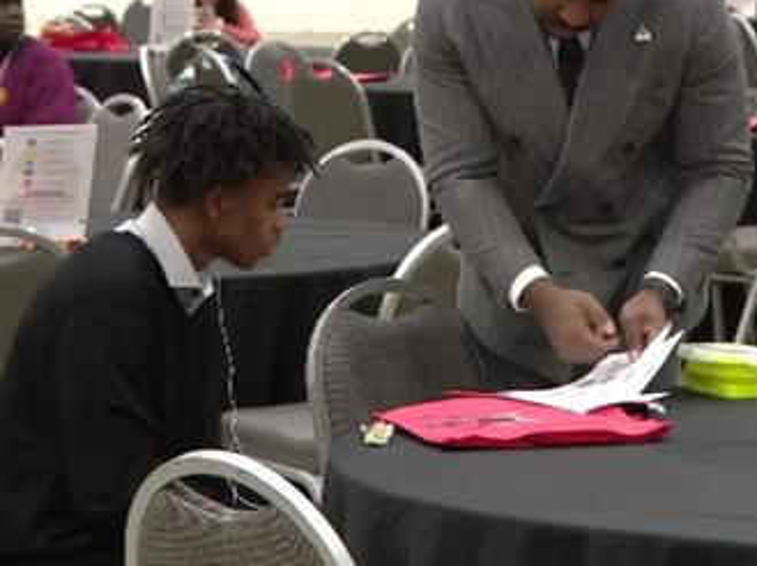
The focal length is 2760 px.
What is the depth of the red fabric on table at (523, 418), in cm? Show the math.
Endpoints: (376, 421), (669, 421)
Actual size ≈ 37.0 cm
Size in the image = 669 − 376 = 293 px
Distance = focal length × actual size / size in the image = 2760 × 37.0 / 293 = 348.5 cm
